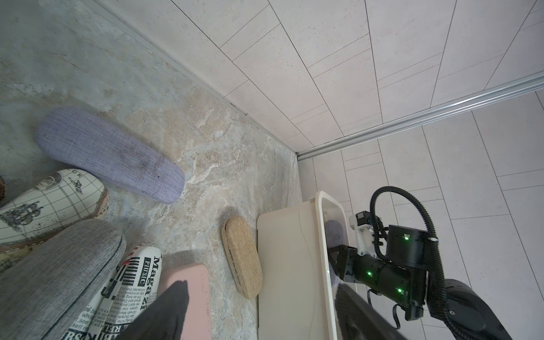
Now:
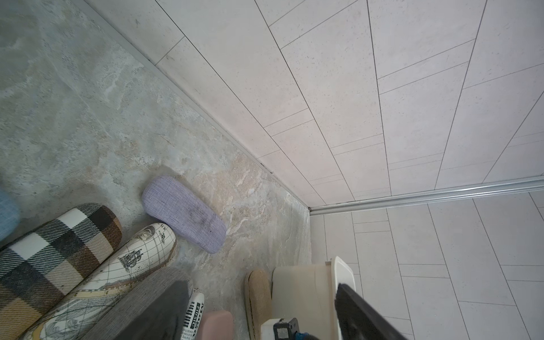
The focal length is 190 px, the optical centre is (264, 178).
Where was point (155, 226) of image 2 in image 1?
[62, 172]
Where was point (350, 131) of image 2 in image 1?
[328, 37]
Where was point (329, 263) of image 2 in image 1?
[313, 199]
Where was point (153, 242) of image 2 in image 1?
[60, 192]
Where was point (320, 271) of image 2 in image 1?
[304, 209]
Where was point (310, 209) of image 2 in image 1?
[298, 154]
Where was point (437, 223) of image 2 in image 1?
[432, 144]
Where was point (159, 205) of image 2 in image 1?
[64, 146]
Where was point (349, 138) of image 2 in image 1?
[328, 49]
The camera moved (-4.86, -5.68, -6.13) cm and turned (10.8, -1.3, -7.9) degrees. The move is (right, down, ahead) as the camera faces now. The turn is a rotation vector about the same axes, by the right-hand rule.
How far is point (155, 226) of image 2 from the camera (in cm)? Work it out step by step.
Same point in image 1: (62, 172)
Lens distortion: small
Corrected for the turn = (62, 172) rotated by (-10.8, 1.3, 7.9) degrees = (72, 181)
Disparity in x = 72 − 155 = -83 px
Pixels from centre = 72 − 264 = -192 px
Depth = (focal length × move right − pixels from centre × move ahead) ÷ disparity = (190 × (-4.86) − (-192) × (-6.13)) ÷ (-83) = (-923.4 − 1176.96) ÷ (-83) = -2100.36 ÷ (-83) = 25.3 cm
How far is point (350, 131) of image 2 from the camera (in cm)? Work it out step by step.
Same point in image 1: (328, 37)
Lens distortion: small, but non-square pixels can throw off triangulation
Depth by eye ≈ 47.4 cm
